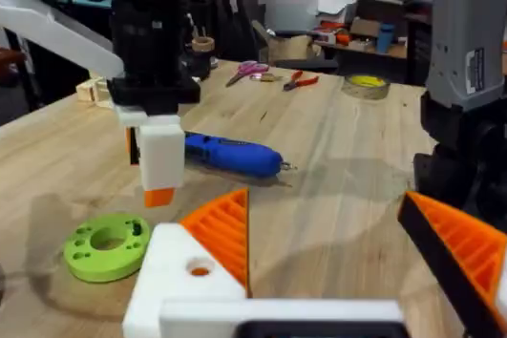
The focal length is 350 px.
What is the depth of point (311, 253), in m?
0.387
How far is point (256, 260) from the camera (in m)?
0.376
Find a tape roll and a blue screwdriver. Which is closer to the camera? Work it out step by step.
Tape roll: at (365, 86), depth ≈ 78.5 cm
Blue screwdriver: at (243, 158), depth ≈ 48.7 cm
Comparison: 48.7 < 78.5
Closer: blue screwdriver
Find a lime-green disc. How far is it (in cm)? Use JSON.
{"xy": [104, 249], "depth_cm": 37.6}
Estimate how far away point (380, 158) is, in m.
0.568
